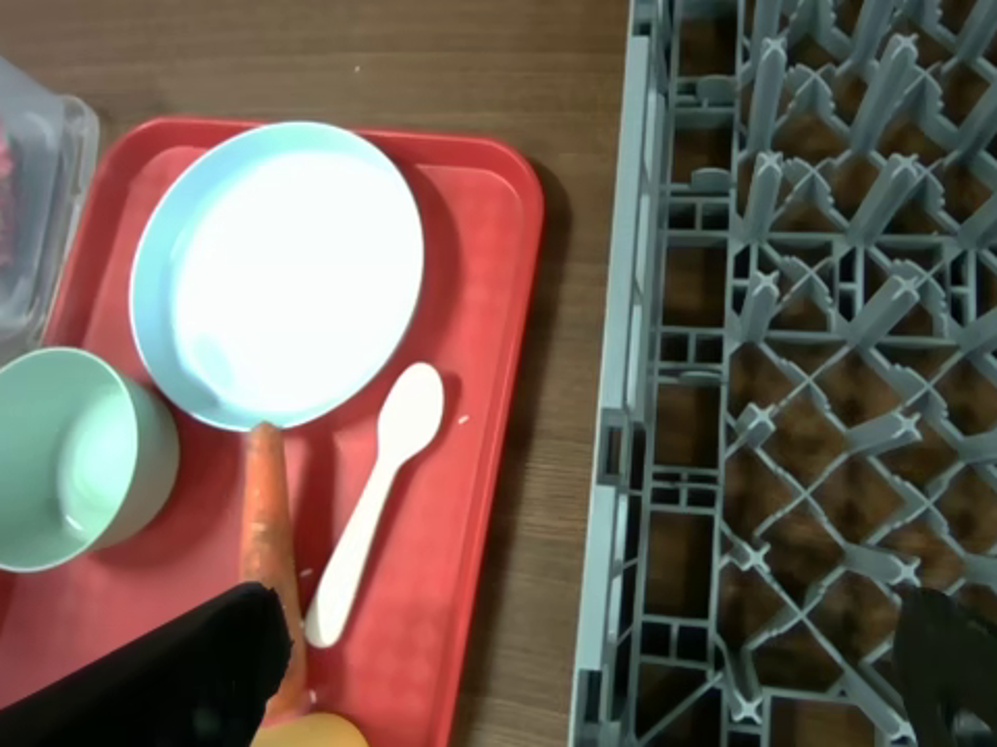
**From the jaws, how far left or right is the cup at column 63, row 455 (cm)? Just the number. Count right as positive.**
-31.6

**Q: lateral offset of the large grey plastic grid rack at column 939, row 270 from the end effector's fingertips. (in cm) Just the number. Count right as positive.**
17.3

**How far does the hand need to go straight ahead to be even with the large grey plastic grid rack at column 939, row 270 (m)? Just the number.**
0.250

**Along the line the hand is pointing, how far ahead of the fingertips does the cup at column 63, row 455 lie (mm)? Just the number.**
270

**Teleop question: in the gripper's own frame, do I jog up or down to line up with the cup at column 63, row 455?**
down

